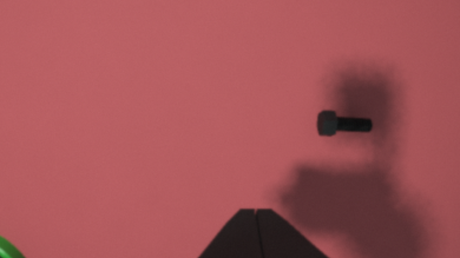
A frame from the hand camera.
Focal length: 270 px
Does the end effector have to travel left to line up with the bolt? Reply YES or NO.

NO

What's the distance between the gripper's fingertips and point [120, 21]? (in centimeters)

roughly 14 centimetres

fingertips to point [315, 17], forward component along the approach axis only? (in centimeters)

roughly 9 centimetres

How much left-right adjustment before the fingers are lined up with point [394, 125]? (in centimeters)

11 centimetres right

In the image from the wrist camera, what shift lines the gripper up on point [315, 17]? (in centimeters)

4 centimetres right, then 8 centimetres up

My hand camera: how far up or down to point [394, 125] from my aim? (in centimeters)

1 centimetre up

